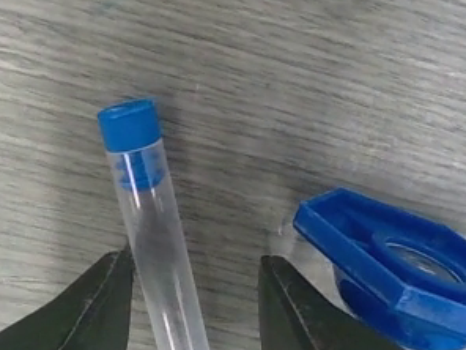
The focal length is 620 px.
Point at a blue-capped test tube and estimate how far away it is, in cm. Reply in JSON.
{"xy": [128, 125], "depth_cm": 13.4}
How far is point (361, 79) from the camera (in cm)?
14.3
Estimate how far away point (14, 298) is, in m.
0.158
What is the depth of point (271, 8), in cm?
13.8
